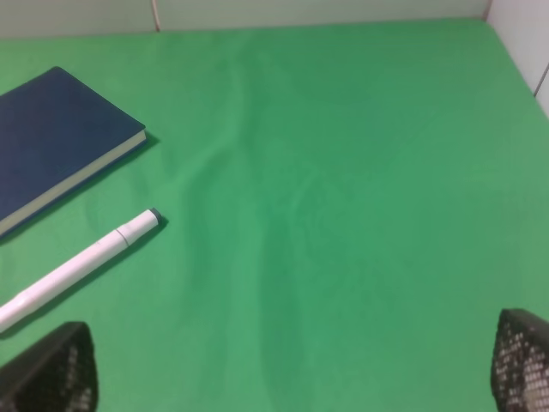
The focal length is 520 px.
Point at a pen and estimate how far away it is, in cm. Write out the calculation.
Position in the image: (77, 263)
Endpoints: (70, 259), (82, 277)
Apparent size = sqrt((82 - 70)**2 + (277 - 259)**2) = 22 px
Actual size ~ 1.7 cm
Depth = focal length * actual size / apparent size = 520 * 1.7 / 22 = 40.2 cm
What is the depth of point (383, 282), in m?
0.40
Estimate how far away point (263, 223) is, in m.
0.45
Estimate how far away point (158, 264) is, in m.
0.42
